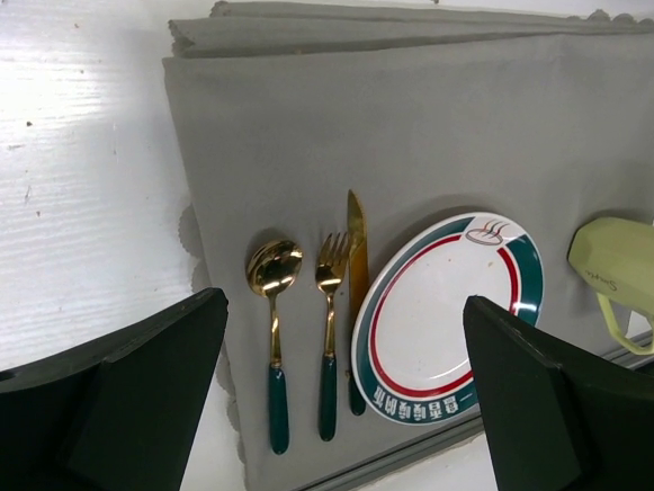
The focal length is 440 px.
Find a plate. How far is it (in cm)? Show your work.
Location: (433, 315)
Edges: (375, 409), (512, 222)
Size in the image = √((512 - 375)² + (409 - 222)²) = 232 px
Real size ≈ 19.4 cm
Distance from the camera = focal length × real size / size in the image = 440 × 19.4 / 232 = 36.8 cm
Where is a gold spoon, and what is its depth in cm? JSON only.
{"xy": [272, 317], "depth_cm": 31.4}
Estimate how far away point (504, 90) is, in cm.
33.8
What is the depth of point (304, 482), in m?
0.382
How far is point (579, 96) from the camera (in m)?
0.374
